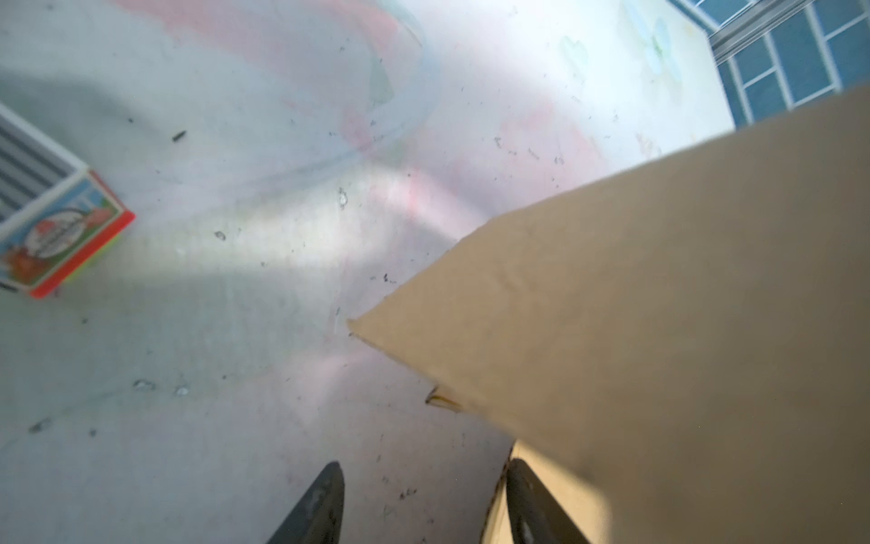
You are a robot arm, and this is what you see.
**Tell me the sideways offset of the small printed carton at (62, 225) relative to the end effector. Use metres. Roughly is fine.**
Best guess: 0.08 m to the left.

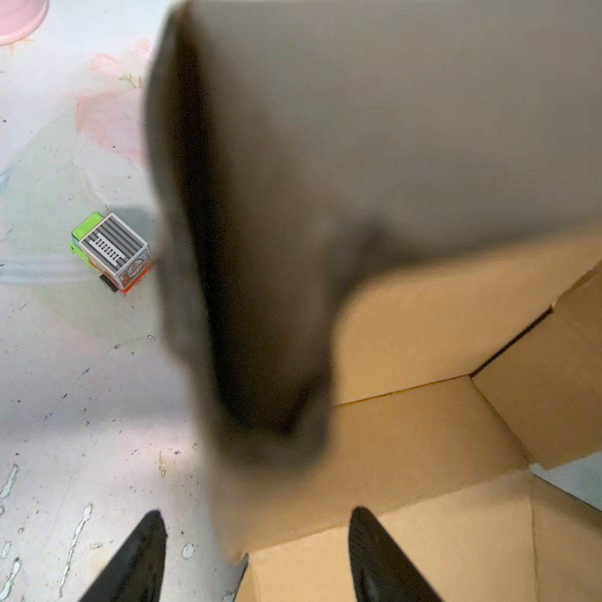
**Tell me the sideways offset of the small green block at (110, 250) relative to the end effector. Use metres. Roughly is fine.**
Best guess: 0.08 m to the left.

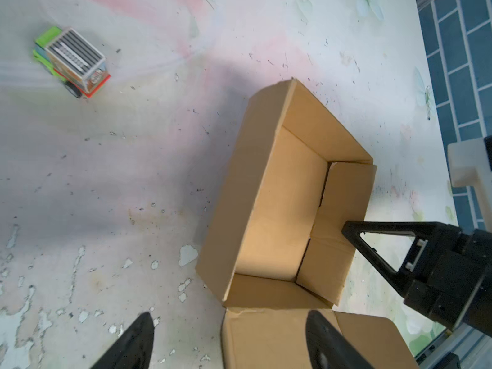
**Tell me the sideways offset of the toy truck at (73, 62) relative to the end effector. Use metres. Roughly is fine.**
Best guess: 0.11 m to the left.

